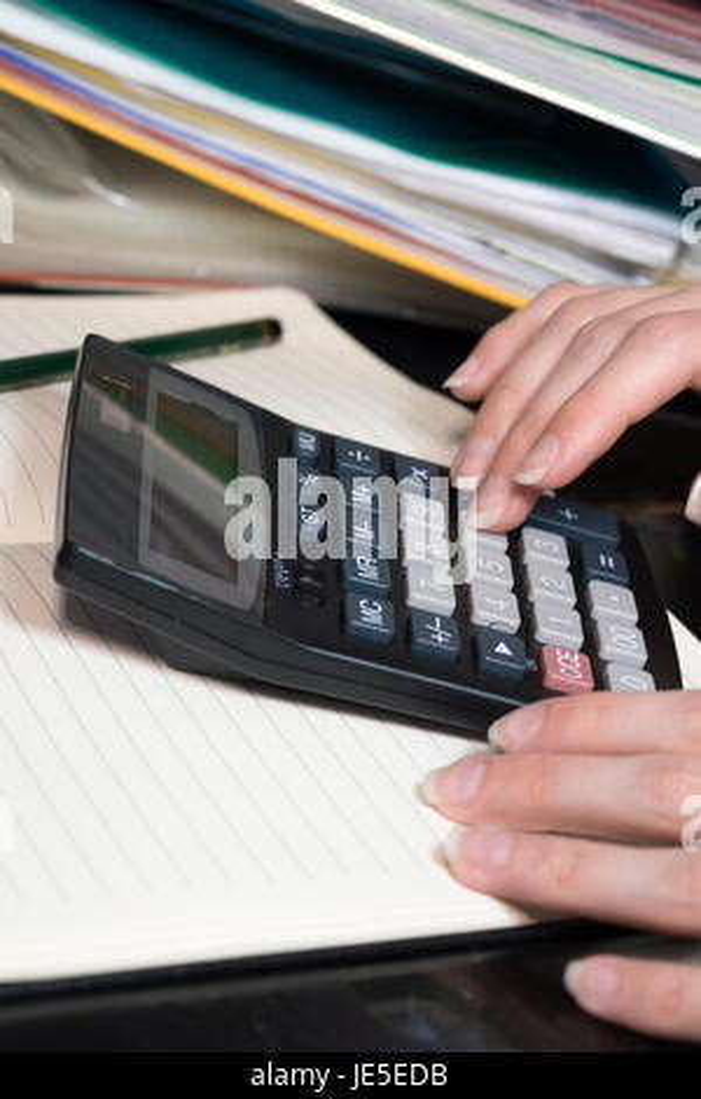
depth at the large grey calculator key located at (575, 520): 575 millimetres
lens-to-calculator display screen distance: 518 millimetres
